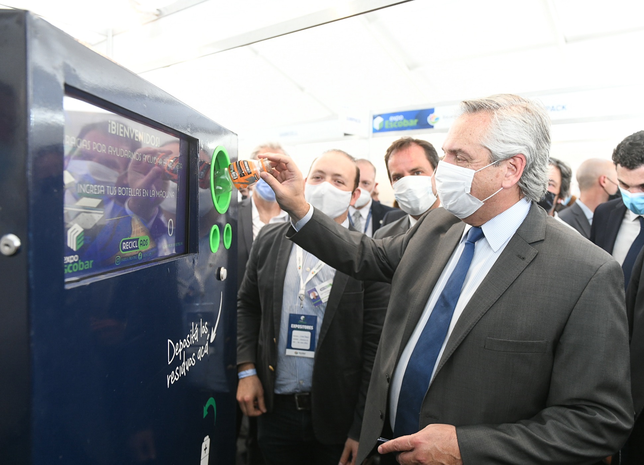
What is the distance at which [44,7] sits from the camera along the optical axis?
7.52 feet

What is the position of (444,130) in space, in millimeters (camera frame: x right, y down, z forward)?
(1283, -1064, 4320)

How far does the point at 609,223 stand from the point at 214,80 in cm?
625

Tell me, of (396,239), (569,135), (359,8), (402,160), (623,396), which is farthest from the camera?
(569,135)

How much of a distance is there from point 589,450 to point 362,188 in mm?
3502

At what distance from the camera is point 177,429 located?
94 cm

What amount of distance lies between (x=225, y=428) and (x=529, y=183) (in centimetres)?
116

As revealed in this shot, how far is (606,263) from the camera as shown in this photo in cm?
104

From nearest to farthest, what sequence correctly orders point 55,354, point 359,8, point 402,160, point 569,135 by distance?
point 55,354, point 359,8, point 402,160, point 569,135

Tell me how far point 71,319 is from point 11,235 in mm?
152

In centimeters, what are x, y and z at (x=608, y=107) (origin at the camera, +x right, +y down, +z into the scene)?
(260, -113, 374)

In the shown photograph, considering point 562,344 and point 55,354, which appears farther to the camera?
point 562,344

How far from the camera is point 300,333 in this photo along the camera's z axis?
171 centimetres

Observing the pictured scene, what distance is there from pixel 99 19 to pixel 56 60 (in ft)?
8.39

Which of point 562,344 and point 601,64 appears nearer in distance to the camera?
point 562,344

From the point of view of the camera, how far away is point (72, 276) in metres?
0.62

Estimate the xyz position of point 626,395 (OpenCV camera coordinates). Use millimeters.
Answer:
(742, 398, 1007)

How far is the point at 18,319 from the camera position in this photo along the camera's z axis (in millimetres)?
537

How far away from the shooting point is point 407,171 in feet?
7.43

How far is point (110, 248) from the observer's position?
71cm

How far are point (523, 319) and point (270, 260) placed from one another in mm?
1080

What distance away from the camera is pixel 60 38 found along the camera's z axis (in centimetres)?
56
